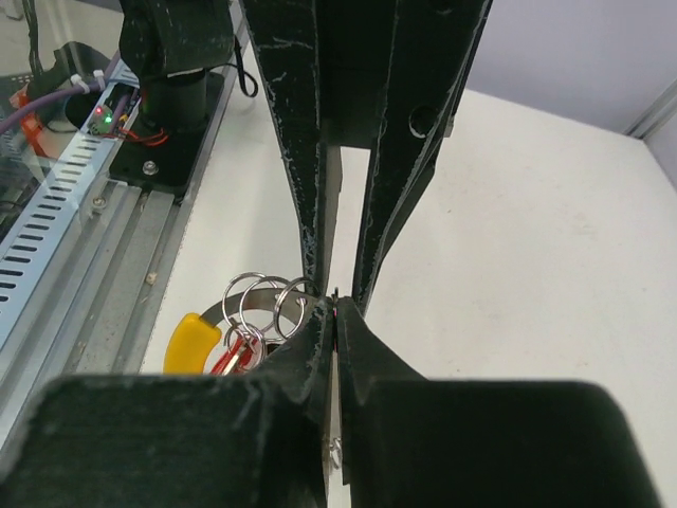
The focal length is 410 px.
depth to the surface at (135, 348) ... 12 in
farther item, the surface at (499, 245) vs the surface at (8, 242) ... the surface at (499, 245)
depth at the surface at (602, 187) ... 24 in
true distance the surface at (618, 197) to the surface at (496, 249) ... 11 in
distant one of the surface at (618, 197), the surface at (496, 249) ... the surface at (618, 197)
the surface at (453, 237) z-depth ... 18 in
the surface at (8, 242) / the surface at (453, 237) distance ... 16 in
